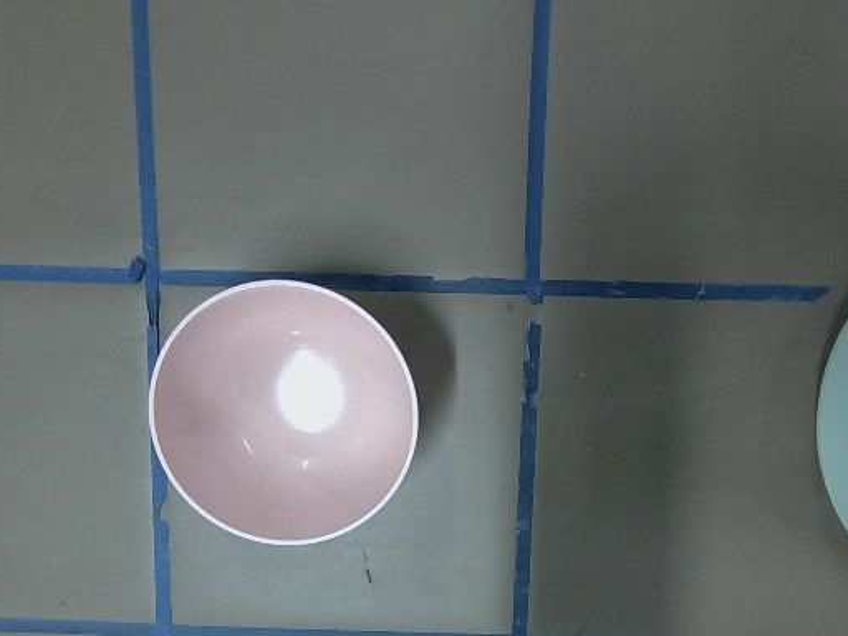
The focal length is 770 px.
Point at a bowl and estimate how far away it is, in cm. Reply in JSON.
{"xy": [285, 409], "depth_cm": 48.6}
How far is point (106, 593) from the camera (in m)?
0.51
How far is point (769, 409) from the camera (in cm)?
48.9
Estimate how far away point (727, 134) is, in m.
0.46
